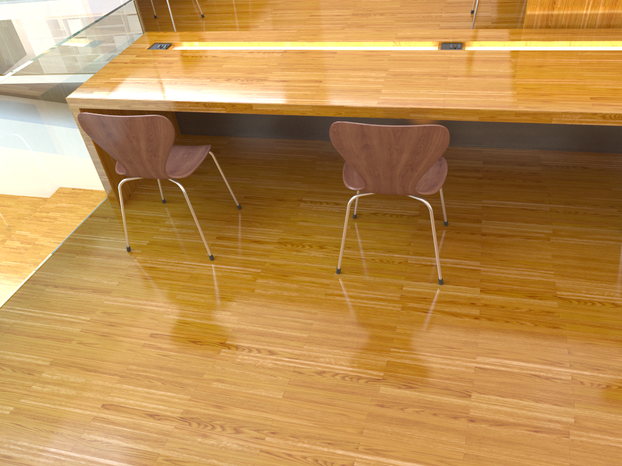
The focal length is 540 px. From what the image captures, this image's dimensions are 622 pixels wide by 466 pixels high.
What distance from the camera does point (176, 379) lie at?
1.89 m

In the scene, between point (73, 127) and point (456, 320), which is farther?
point (73, 127)

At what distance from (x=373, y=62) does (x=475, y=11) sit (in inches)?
37.5

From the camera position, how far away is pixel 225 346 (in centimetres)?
198

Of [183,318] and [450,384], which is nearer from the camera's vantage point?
[450,384]

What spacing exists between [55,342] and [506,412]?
164cm

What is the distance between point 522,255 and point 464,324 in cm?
45

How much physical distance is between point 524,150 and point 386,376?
154 centimetres

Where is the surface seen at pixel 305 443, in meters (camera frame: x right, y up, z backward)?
(-0.02, -0.65, -1.66)

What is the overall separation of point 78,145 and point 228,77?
81 centimetres

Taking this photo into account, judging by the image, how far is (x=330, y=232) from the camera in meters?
2.40

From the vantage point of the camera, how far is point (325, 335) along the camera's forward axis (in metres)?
1.97

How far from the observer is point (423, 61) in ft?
7.38

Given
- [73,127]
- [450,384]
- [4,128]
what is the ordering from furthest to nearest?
1. [73,127]
2. [4,128]
3. [450,384]

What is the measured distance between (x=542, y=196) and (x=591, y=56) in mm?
625

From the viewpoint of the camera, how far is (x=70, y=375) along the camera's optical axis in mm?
1942

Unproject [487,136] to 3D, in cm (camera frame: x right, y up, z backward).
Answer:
(90, 50, -275)

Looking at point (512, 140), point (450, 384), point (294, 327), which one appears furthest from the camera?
point (512, 140)

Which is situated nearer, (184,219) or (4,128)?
(4,128)

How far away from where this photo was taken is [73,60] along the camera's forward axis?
2.44 metres

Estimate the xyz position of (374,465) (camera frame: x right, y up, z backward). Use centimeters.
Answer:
(19, -69, -158)

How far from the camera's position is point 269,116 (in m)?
3.00

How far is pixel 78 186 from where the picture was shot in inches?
101
